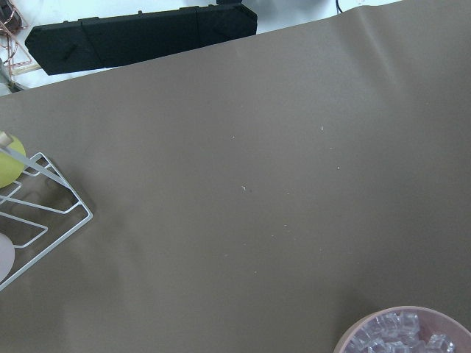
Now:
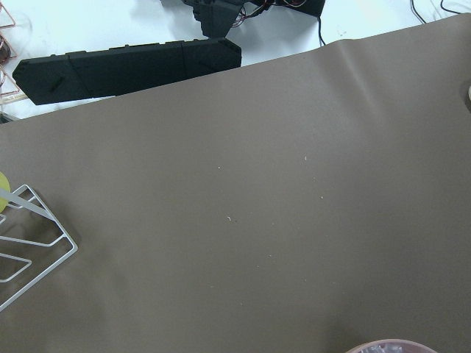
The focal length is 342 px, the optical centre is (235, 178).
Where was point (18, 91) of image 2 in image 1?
[30, 62]
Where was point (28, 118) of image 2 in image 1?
[41, 87]
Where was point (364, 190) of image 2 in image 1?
[382, 161]
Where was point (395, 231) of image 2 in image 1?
[413, 202]
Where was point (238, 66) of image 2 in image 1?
[254, 34]
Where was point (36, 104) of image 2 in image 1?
[48, 73]
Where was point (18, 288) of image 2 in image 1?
[35, 254]
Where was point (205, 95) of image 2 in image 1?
[219, 64]
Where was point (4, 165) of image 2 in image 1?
[19, 134]
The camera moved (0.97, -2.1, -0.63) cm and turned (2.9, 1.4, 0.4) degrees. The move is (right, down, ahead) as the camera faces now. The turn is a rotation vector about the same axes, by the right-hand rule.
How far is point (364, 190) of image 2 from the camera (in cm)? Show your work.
Same point in image 1: (382, 161)
Lens distortion: small
Corrected for the turn = (382, 161) rotated by (-2.9, -1.4, -0.4) degrees = (372, 177)
Disparity in y = 177 - 190 = -13 px
Pixels from centre = 177 - 178 = -1 px
Depth = (focal length · move down - pixels from centre · move ahead) / disparity = (342 · (-2.1) - (-1) · (-0.63)) / (-13) = (-718.2 - 0.63) / (-13) = -718.83 / (-13) = 55.3 cm
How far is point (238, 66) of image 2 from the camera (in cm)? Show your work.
Same point in image 1: (254, 34)
Lens distortion: small
Corrected for the turn = (254, 34) rotated by (-2.9, -1.4, -0.4) degrees = (244, 54)
Disparity in y = 54 - 66 = -12 px
Pixels from centre = 54 - 178 = -124 px
Depth = (focal length · move down - pixels from centre · move ahead) / disparity = (342 · (-2.1) - (-124) · (-0.63)) / (-12) = (-718.2 - 78.12) / (-12) = -796.32 / (-12) = 66.4 cm
